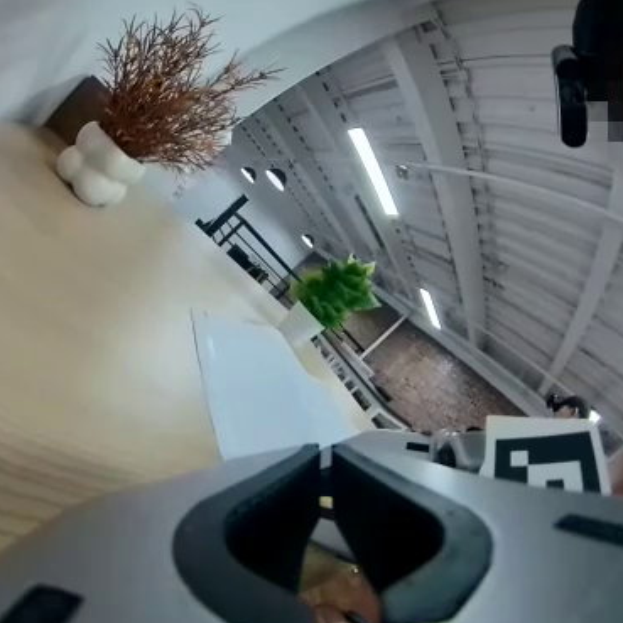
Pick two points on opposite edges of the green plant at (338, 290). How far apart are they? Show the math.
True span ~ 19.5 cm
Endpoints: (308, 310), (374, 269)
Span in the image = sqrt((374 - 308)**2 + (310 - 269)**2) = 78 px
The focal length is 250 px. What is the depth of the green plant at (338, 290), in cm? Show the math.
Distance = focal length * true span / span in the image = 250 * 19.5 / 78 = 62.5 cm
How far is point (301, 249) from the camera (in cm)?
516.2
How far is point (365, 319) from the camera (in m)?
4.983
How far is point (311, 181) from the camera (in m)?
4.809
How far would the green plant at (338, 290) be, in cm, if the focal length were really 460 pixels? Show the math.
Distance = focal length * true span / span in the image = 460 * 19.5 / 78 = 115.0 cm
